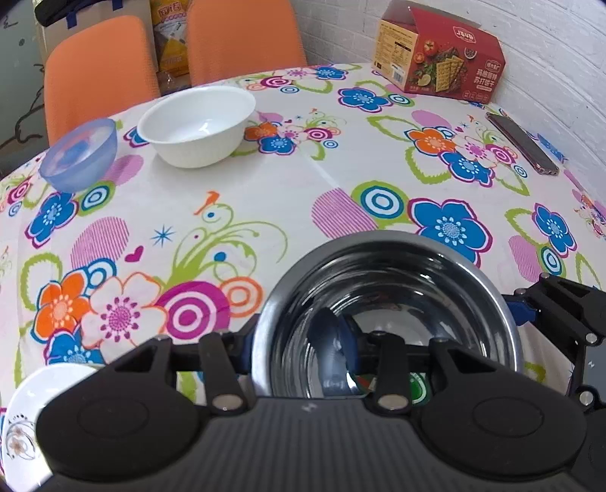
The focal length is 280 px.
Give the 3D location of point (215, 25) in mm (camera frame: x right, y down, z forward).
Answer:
(-273, -633, 565)

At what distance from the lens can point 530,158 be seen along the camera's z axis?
31.5 cm

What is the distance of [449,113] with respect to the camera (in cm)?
36.4

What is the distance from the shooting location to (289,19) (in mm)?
649

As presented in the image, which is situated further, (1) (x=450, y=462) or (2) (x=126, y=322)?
(2) (x=126, y=322)

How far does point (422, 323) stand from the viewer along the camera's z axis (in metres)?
0.15

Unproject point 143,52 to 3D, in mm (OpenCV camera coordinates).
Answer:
(-430, -508, 482)

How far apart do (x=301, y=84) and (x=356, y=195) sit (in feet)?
0.79

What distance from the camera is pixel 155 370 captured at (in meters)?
0.07

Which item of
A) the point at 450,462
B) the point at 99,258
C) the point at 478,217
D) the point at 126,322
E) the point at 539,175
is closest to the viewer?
the point at 450,462

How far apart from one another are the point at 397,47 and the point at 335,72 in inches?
4.60

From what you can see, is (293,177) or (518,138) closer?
(293,177)

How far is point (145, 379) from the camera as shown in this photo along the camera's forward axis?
0.202ft

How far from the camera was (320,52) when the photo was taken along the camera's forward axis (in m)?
0.85

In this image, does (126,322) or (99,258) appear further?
(99,258)

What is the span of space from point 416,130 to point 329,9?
30.65 inches

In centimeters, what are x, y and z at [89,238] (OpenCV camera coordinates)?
(-18.8, -1.1, 18.3)

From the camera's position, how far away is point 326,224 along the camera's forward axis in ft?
0.69

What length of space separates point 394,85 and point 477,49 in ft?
0.58

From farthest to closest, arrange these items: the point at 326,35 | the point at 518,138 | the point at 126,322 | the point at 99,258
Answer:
the point at 326,35
the point at 518,138
the point at 99,258
the point at 126,322

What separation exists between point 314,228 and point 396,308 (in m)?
0.09

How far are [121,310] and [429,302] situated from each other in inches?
7.66

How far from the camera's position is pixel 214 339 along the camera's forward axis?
9.4cm
